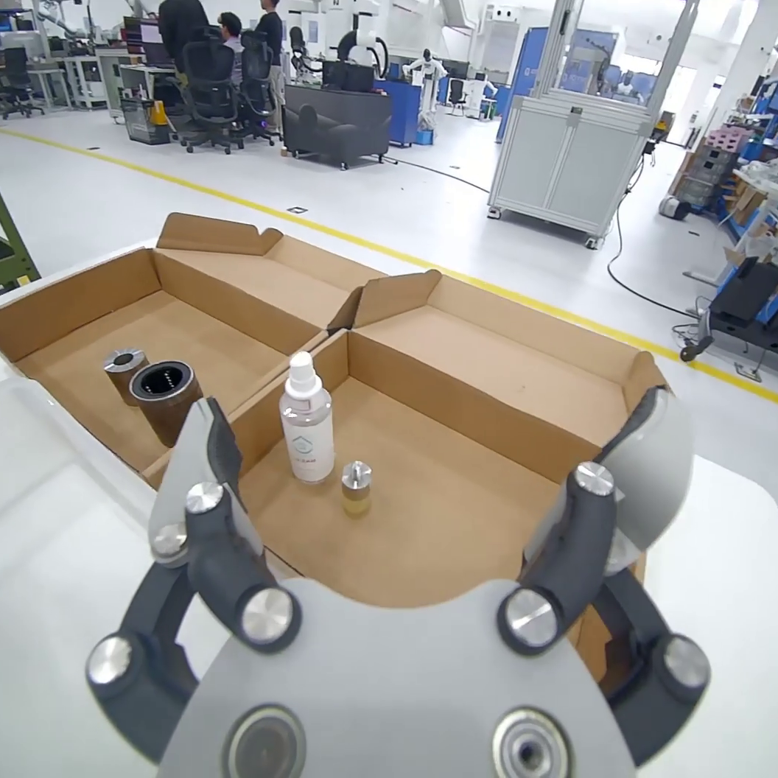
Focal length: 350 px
* **the bottle grasp width (centimeters):** 4
* **distance from camera to the bottle (centimeters):** 28
